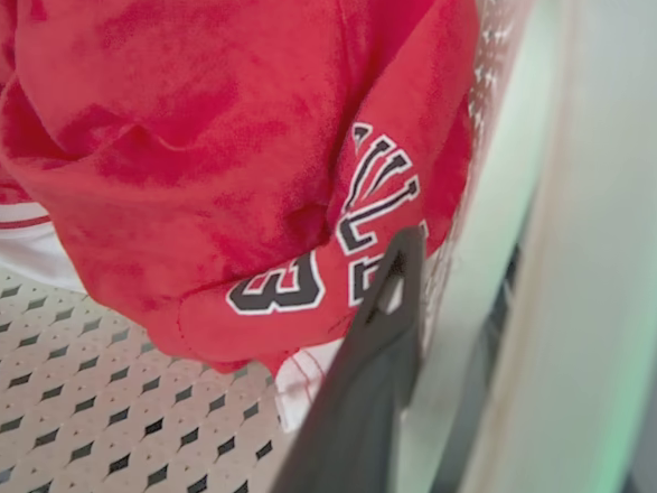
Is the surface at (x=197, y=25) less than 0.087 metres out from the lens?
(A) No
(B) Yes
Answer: (A) No
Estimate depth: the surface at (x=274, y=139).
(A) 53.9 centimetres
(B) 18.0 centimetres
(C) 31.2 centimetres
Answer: (B) 18.0 centimetres
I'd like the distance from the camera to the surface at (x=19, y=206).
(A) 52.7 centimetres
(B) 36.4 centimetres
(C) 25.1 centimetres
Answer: (C) 25.1 centimetres
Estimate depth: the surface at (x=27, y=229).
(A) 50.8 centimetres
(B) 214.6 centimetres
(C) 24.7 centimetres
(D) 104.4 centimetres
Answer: (C) 24.7 centimetres
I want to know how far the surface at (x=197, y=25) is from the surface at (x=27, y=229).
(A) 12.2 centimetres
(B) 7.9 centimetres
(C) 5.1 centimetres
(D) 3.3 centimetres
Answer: (A) 12.2 centimetres
